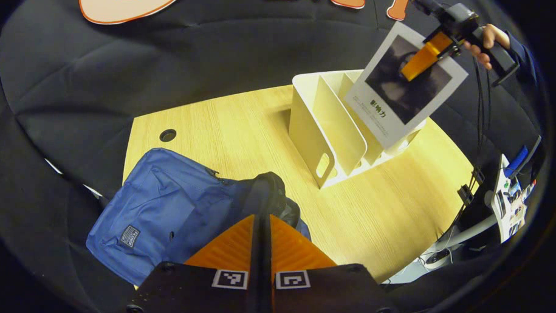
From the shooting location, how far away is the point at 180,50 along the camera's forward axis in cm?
36.2

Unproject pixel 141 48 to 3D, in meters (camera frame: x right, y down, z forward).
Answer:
(-0.317, -0.284, 0.301)

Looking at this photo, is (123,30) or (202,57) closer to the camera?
(123,30)

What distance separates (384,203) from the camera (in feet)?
1.372

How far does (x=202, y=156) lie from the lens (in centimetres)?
47.3

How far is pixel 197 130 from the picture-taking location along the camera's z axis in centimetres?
51.7

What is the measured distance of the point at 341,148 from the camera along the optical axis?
1.509 ft

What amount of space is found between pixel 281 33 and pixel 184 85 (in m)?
0.327

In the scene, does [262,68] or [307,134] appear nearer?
[307,134]

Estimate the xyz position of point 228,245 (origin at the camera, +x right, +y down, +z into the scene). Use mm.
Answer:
(-27, 59, 98)

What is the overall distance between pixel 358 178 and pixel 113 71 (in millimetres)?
703

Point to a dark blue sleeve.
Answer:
(519, 51)

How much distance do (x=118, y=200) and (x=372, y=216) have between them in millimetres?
536

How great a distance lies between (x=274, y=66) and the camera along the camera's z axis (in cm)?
53.3

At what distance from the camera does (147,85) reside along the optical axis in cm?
41.0

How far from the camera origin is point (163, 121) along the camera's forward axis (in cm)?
52.3

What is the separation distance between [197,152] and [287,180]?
0.817 ft

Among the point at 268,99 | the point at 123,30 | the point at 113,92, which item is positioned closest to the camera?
the point at 123,30
